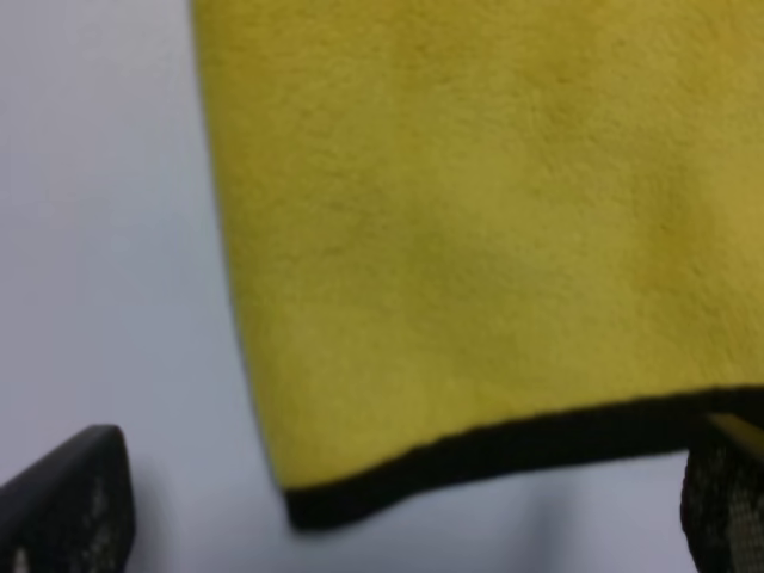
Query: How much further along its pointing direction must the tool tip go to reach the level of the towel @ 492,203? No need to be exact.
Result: ~5 cm
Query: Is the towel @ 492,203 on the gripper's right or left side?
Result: right
